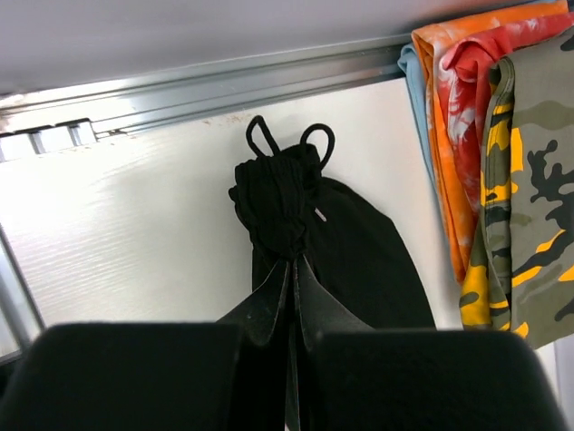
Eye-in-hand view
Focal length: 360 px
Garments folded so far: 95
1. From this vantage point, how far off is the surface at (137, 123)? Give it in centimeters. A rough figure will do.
Seen from the camera, the surface at (137, 123) lies at a depth of 33 cm.
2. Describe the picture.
A dark gripper reaches over a white surface to a bunched black cloth with two cord loops, next to a stack of colorful folded fabrics.
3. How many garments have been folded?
So far, 95 garments have been folded.
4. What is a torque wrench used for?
It tightens bolts or nuts to a set torque.
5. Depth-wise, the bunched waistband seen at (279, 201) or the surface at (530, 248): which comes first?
Comparing the bunched waistband seen at (279, 201) with the surface at (530, 248), the nearer to the camera is the bunched waistband seen at (279, 201).
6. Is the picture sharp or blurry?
The picture is mostly sharp, with a soft glare on the left of the white surface.
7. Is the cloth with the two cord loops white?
No, it's black.
